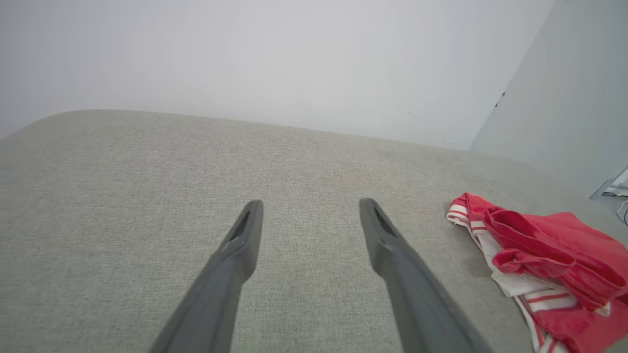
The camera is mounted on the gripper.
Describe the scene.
A plain grey surface stretches out in front of pale walls, with two dark gripper fingers reaching in from the bottom. A bunched-up red and white cloth with stripes lies on the right side. The rest of the surface is mostly empty.

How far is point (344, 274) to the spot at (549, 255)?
approx 18.3 centimetres

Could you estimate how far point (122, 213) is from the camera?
I'd estimate 22.1 centimetres.

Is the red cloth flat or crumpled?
Crumpled

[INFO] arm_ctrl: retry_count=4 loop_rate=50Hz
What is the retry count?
The retry count is 4.

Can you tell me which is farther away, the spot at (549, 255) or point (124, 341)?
The spot at (549, 255) lies farther out.

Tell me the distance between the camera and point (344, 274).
Somewhere near 21.1 centimetres.

